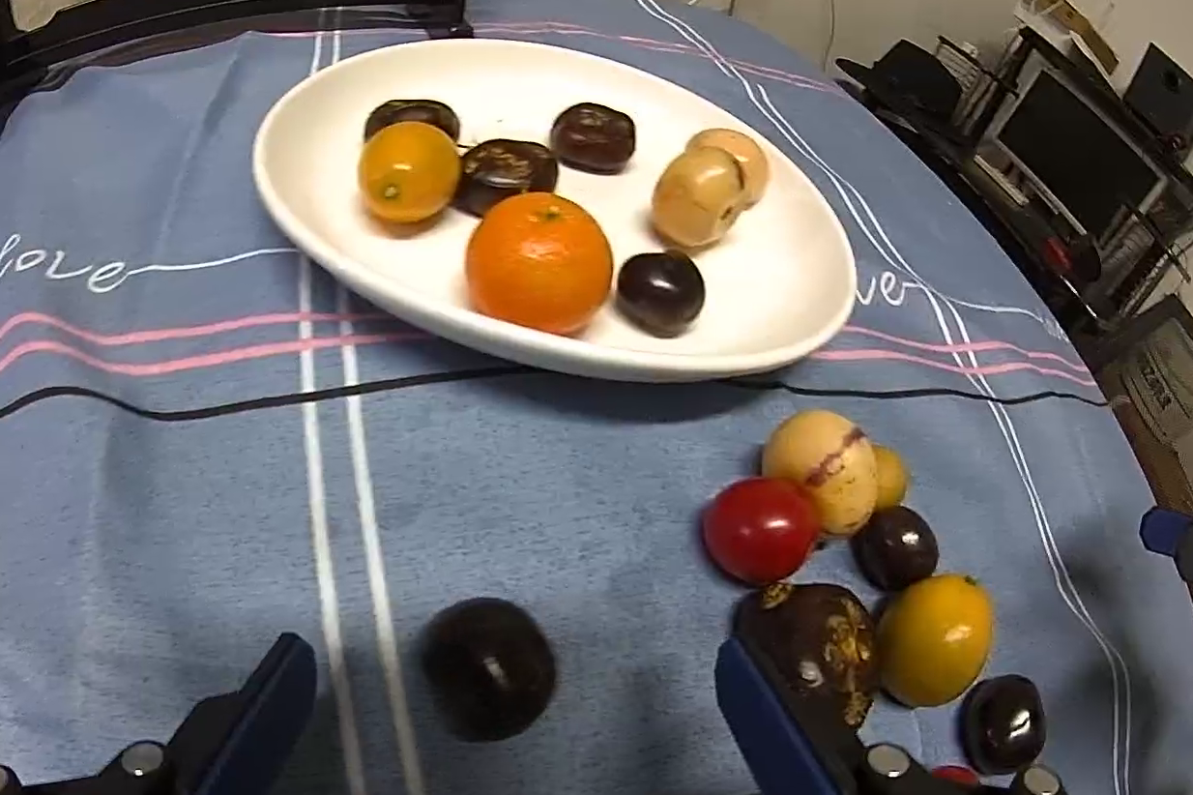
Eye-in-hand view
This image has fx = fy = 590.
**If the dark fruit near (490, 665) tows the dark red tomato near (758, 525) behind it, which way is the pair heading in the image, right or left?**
left

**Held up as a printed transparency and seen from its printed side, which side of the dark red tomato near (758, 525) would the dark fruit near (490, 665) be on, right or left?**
left

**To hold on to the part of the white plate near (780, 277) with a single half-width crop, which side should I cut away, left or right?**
left

